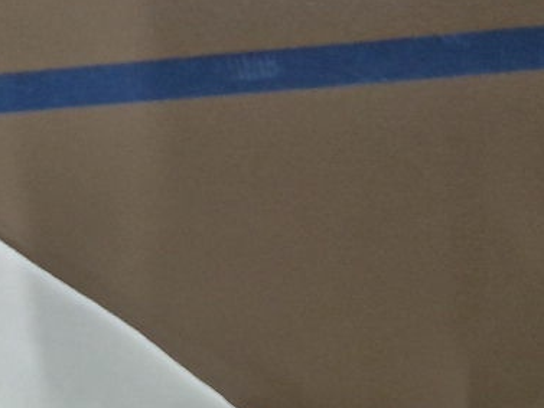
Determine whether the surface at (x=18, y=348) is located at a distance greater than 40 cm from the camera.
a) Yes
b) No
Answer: b) No
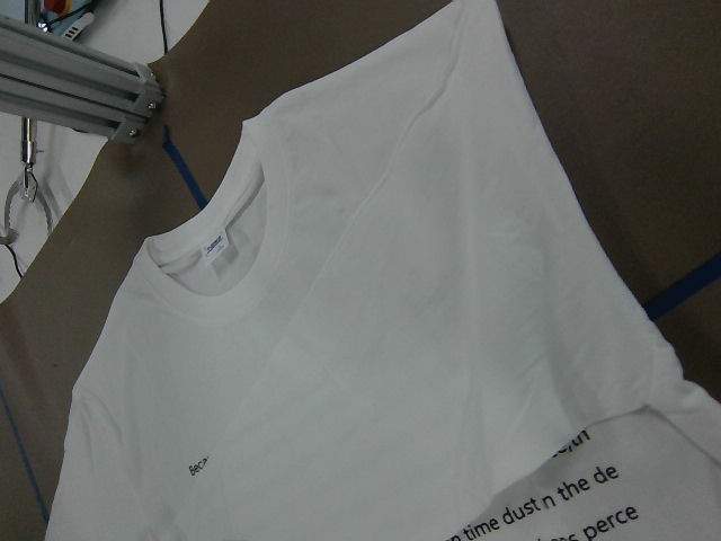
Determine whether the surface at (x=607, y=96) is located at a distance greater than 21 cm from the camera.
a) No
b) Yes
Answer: b) Yes
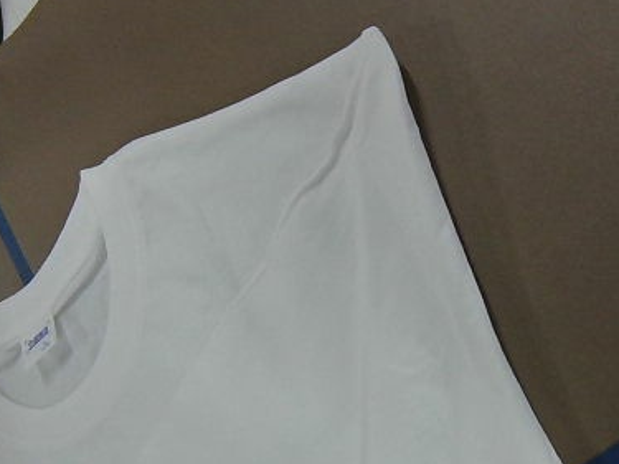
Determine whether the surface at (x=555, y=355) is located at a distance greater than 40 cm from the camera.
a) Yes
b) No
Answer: b) No
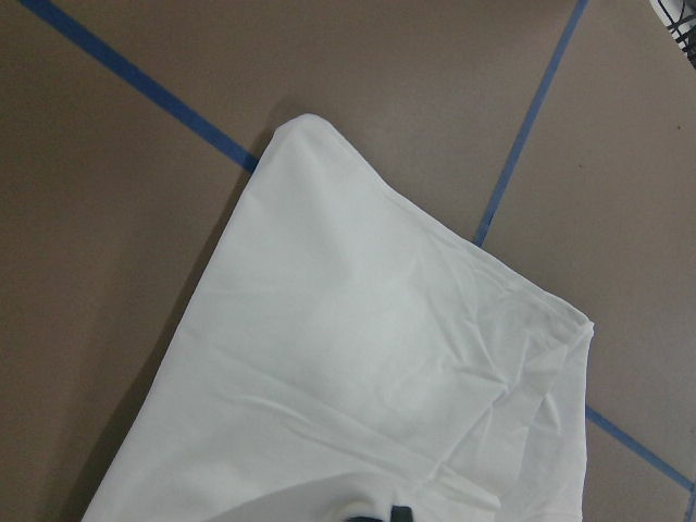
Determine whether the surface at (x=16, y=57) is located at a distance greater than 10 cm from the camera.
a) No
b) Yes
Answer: b) Yes
